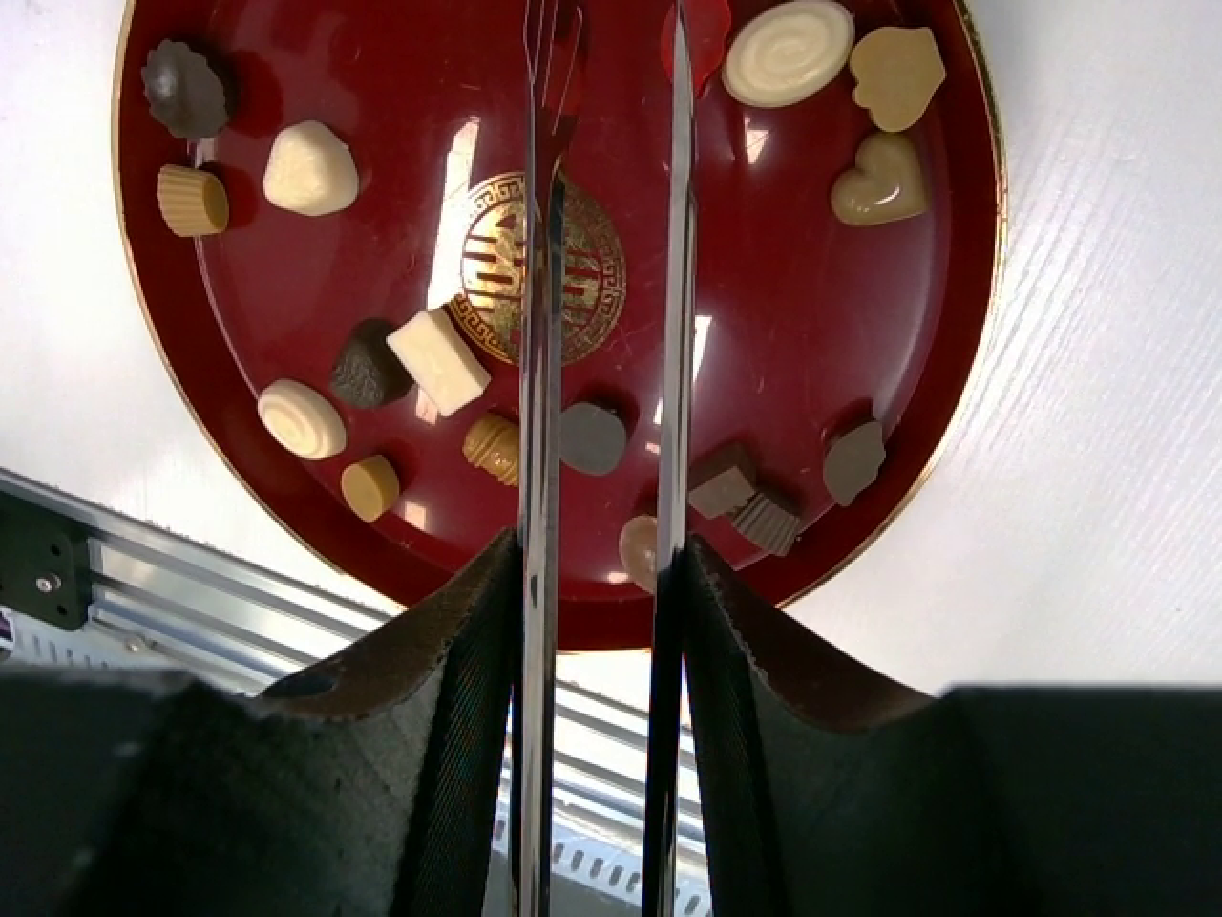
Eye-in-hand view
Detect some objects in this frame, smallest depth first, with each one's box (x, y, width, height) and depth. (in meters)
- caramel colored candy: [850, 27, 97, 105], 0.204 m
- cream oval candy: [722, 0, 133, 107], 0.210 m
- beige heart-shaped candy: [831, 134, 97, 93], 0.219 m
- dark chocolate candy: [141, 40, 96, 99], 0.250 m
- red round tray: [116, 0, 886, 650], 0.253 m
- white chocolate candy: [263, 120, 96, 96], 0.256 m
- caramel colored candy: [823, 420, 63, 86], 0.257 m
- dark chocolate candy: [687, 443, 69, 77], 0.264 m
- dark chocolate candy: [733, 491, 67, 65], 0.269 m
- caramel colored candy: [157, 166, 72, 71], 0.270 m
- white chocolate candy: [388, 309, 103, 107], 0.271 m
- dark chocolate candy: [559, 401, 67, 75], 0.274 m
- dark chocolate candy: [328, 319, 86, 90], 0.282 m
- caramel colored candy: [462, 415, 57, 72], 0.284 m
- caramel colored candy: [619, 516, 38, 78], 0.286 m
- cream oval candy: [258, 378, 88, 82], 0.303 m
- caramel colored candy: [340, 455, 61, 68], 0.304 m

